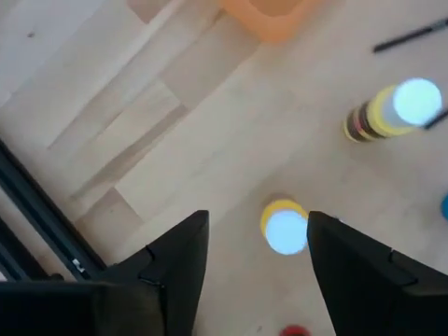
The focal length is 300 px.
[request] Suppose the white cap at (287, 223) was accidentally set down in the yellow paint bottle at (406, 105)'s spot. To return it, should it go right or left in this view?
[reply] left
[request] If you number the objects in this photo along a horizontal line so that the yellow paint bottle at (406, 105) gets a smaller number than the white cap at (287, 223), do you start counting from the left or right?
[reply] right
[request] If rows were numbered upward starting from the bottom edge, which of the yellow paint bottle at (406, 105) or the white cap at (287, 223) would be in a lower-numbered row?
[reply] the white cap
